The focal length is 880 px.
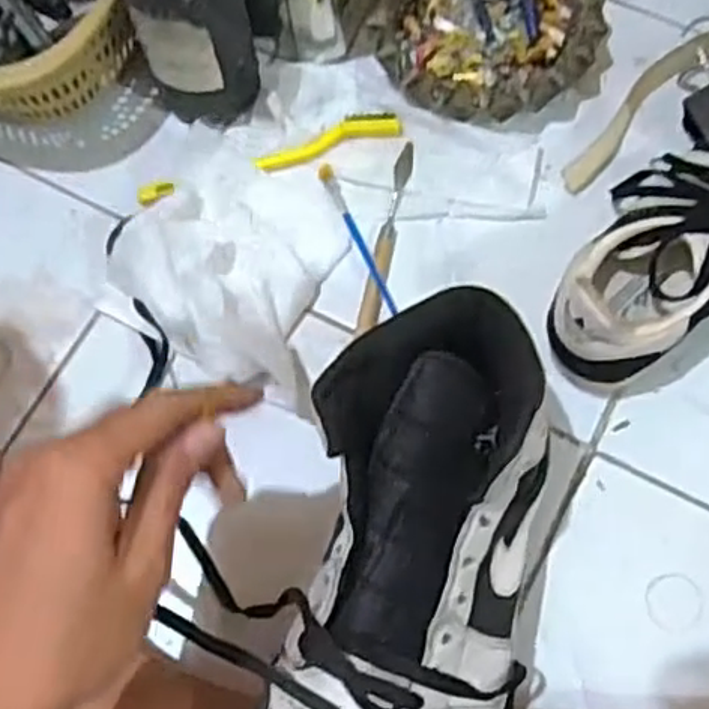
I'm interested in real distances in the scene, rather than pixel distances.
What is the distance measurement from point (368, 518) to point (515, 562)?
0.234 feet

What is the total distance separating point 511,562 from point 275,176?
0.285 meters

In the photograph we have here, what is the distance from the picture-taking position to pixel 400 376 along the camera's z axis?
1.346 feet

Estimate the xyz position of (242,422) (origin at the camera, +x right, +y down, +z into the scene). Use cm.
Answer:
(-6.2, 3.8, 49.8)

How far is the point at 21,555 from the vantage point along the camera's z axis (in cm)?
28.6

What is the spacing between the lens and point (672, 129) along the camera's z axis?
1.826 feet

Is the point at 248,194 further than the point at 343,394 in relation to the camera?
Yes

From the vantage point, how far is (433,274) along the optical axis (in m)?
0.539

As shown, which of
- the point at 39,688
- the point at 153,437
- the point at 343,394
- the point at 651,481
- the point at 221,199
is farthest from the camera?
the point at 221,199

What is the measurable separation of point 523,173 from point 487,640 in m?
0.290

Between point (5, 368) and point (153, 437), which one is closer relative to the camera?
point (153, 437)

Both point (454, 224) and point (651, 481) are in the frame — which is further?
point (454, 224)

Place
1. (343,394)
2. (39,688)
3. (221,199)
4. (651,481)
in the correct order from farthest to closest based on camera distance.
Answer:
(221,199)
(651,481)
(343,394)
(39,688)

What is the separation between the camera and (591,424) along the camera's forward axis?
0.502 meters

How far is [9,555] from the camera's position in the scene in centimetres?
28.6

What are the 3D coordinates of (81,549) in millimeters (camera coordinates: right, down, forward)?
(-88, 62, 290)

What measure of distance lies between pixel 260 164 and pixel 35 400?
0.649 ft

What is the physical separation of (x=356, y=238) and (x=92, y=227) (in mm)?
170

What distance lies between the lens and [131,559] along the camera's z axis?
0.303 m

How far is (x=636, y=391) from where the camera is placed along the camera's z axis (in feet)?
1.659

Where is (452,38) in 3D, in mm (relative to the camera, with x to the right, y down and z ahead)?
(62, -199, 546)

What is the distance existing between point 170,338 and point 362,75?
215mm

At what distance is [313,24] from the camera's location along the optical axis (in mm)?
562
